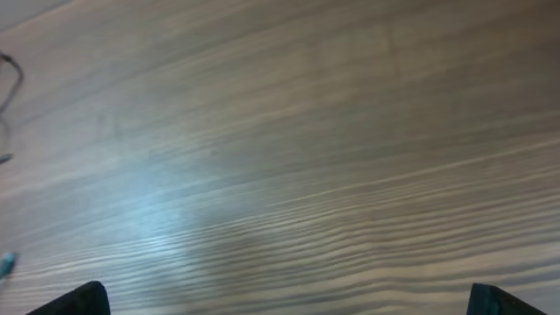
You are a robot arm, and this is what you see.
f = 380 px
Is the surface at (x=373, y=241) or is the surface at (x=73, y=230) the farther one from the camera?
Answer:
The surface at (x=73, y=230) lies farther out.
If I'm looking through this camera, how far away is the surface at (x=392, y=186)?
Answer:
Depth: 45.0 cm.
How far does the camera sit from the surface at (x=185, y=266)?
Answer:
I'd estimate 50.8 cm.
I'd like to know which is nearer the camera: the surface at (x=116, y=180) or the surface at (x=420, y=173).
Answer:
The surface at (x=420, y=173) is nearer the lens.
